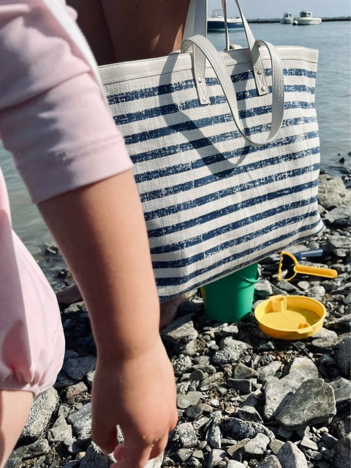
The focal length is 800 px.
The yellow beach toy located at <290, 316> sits one hundred ninety-four centimetres from the camera.
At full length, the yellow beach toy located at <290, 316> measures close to seventeen centimetres.
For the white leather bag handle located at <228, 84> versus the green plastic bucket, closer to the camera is the white leather bag handle.
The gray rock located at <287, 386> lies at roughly one hundred sixty-eight centimetres from the camera.
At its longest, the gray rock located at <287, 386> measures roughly fifteen centimetres.
